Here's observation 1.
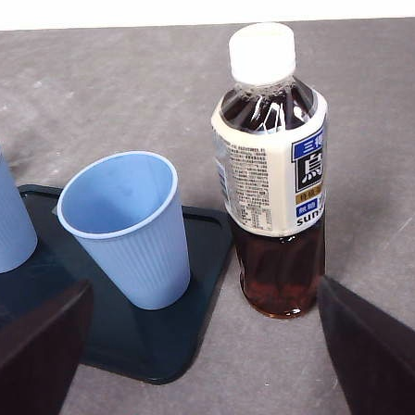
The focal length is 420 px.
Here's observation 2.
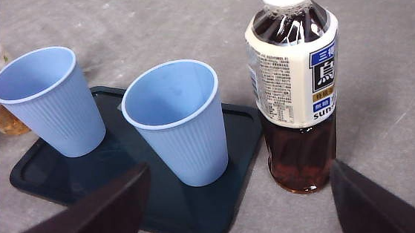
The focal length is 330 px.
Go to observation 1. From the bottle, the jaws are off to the left as seen in the photo.
